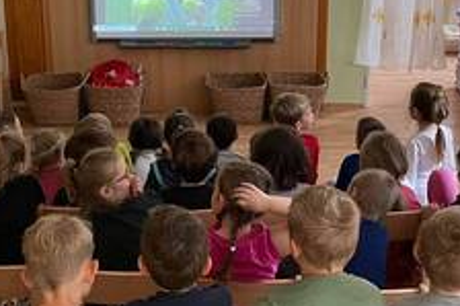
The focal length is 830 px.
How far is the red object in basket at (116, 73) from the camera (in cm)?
582.0
